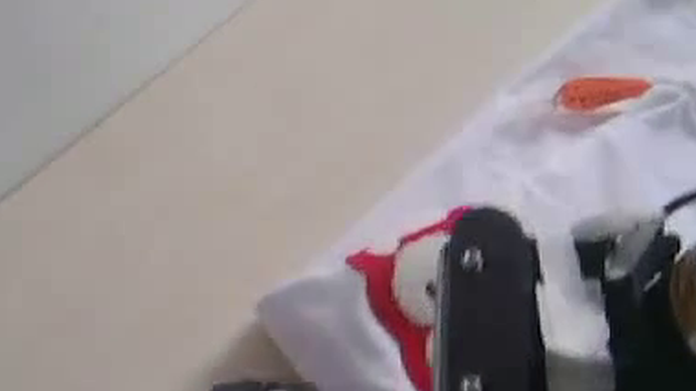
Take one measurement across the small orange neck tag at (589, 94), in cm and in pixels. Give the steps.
Real span ≈ 4.7 cm
Opposite edges: (557, 94), (643, 94)
Span in the image = 643 - 557 = 86 px
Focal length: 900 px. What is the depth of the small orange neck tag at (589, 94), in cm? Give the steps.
Distance from the camera = focal length · real span / span in the image = 900 · 4.7 / 86 = 49.2 cm
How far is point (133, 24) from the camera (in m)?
0.535
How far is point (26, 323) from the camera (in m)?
0.486
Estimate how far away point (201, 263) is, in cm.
49.7
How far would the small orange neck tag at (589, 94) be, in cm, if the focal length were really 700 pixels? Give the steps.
Distance from the camera = focal length · real span / span in the image = 700 · 4.7 / 86 = 38.3 cm
